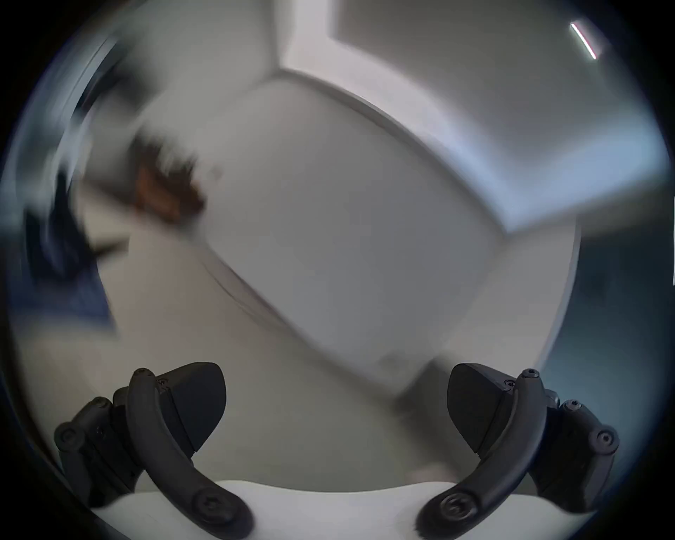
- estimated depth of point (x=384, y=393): 51.4 in
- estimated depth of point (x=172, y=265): 30.1 in
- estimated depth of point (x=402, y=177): 59.9 in
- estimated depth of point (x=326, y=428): 23.3 in
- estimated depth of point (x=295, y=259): 56.7 in
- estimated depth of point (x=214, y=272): 44.2 in
